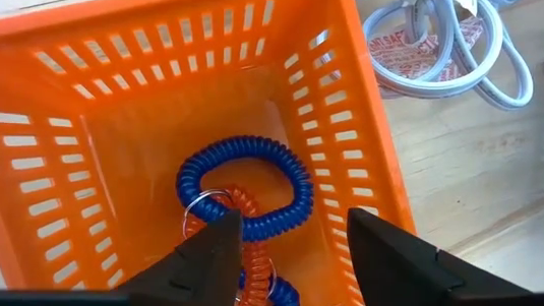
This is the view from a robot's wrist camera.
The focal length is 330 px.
Comparing the orange basket at column 31, row 150 and the spot at column 249, row 74, the more distant object is the spot at column 249, row 74.
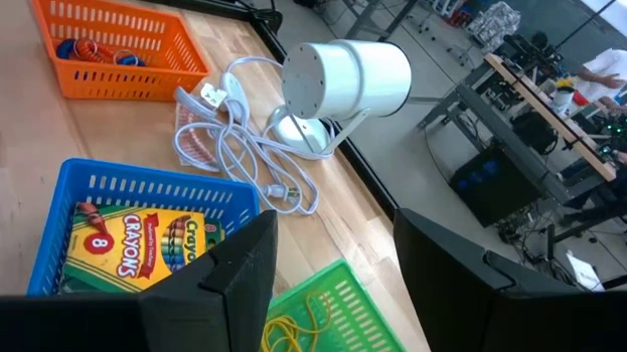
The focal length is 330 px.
Comparing the green basket at column 320, row 305 and the spot at column 210, row 323, the more distant object is the green basket at column 320, row 305.
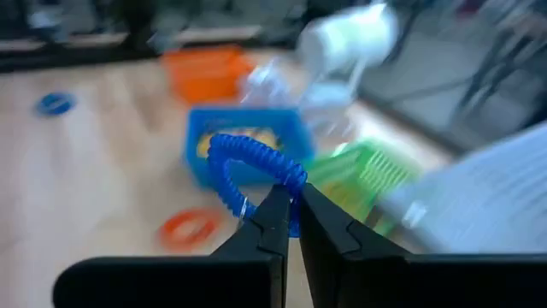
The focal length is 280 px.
Comparing the spot at column 13, row 284 and the spot at column 244, row 228, the more distant object is the spot at column 13, row 284.
